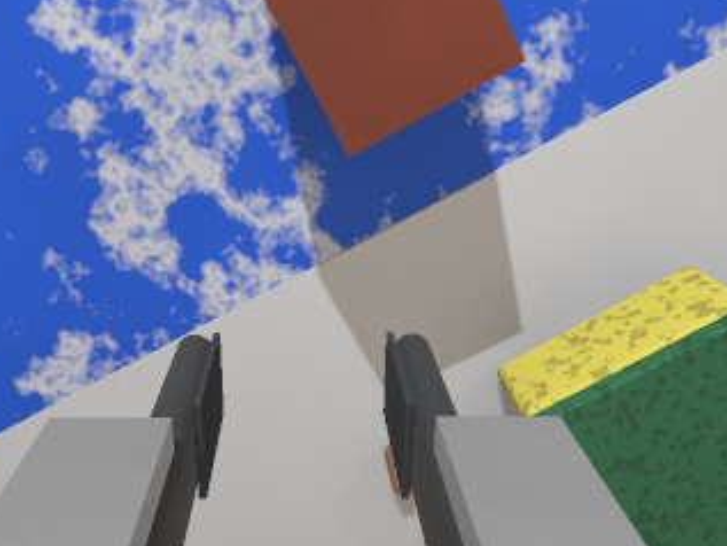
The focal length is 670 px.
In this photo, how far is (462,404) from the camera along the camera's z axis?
23.9cm

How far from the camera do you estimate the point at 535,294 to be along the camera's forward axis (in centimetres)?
22.7

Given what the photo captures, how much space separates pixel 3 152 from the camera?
195mm

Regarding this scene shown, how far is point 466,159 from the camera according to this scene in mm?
211

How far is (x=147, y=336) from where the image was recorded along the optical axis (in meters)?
0.221

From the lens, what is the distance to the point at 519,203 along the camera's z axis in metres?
0.216

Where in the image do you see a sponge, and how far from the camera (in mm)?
[709, 453], 208 mm

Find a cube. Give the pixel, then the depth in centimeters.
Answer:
(391, 14), 15.0 centimeters

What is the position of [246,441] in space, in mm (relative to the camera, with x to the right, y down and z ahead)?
(-42, 60, 237)

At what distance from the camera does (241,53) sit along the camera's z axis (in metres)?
0.193

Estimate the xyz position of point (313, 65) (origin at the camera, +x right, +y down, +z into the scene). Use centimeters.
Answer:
(-1.2, -4.8, 15.2)

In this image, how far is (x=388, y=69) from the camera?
0.155 metres
